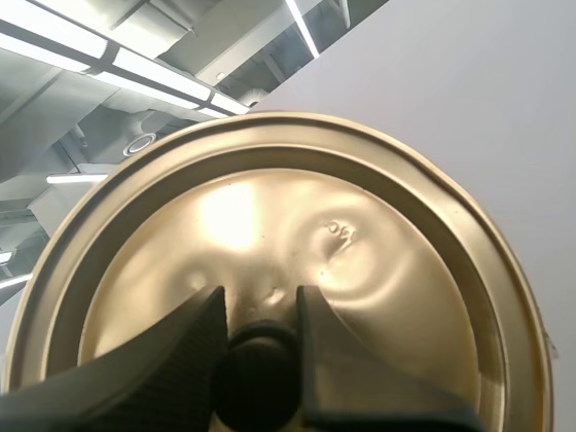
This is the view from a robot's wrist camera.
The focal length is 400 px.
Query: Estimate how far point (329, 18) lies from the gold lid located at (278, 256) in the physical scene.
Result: 2.046 metres.
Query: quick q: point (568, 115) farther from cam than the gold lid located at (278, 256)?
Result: Yes.
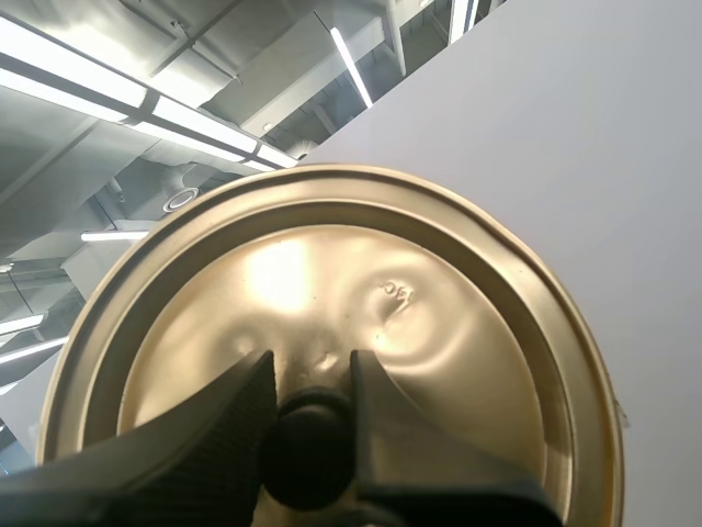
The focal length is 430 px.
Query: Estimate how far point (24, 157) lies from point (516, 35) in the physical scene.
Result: 1.011 metres.
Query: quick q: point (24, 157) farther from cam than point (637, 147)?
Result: Yes.
